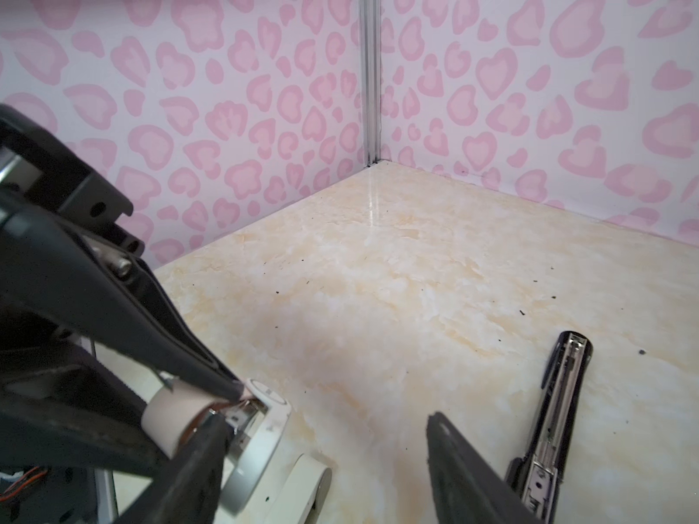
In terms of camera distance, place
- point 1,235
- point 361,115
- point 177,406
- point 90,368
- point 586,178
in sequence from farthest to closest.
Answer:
1. point 361,115
2. point 586,178
3. point 90,368
4. point 177,406
5. point 1,235

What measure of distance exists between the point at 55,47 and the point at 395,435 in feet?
2.105

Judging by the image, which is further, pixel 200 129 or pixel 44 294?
pixel 200 129

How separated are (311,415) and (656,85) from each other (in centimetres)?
60.0

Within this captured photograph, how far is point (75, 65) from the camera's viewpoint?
40.1 centimetres

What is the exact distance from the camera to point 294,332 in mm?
373

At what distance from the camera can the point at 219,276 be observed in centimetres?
47.0

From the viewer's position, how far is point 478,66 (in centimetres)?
57.9

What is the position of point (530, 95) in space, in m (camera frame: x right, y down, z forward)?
(0.312, -0.271, 0.540)

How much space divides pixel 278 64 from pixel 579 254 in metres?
0.623

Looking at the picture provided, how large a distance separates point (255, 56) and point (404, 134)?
387 millimetres

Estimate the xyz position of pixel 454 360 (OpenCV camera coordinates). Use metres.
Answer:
(0.113, 0.101, 0.332)

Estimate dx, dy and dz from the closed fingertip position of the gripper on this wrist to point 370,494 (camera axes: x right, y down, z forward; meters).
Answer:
(0.026, 0.128, 0.148)

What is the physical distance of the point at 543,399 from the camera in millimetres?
268

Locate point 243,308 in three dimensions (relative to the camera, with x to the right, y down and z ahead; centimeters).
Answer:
(-15.4, 6.3, 41.1)

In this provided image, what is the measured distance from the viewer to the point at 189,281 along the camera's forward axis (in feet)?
1.524

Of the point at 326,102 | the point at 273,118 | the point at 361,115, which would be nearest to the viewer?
the point at 273,118

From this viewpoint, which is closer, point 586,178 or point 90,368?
point 90,368

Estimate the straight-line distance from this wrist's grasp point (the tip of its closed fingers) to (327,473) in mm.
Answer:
183

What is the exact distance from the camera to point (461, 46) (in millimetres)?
585

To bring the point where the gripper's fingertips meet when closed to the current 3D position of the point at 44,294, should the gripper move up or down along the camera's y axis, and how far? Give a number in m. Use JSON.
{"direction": "up", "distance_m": 0.042}

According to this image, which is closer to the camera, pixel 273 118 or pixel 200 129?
pixel 200 129

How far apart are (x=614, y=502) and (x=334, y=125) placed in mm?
749

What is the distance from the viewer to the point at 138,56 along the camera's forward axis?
446 mm

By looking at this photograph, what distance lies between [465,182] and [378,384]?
488 millimetres

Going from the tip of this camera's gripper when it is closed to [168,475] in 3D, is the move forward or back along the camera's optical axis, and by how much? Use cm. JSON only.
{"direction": "back", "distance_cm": 2.9}

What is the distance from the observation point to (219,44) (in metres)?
0.516
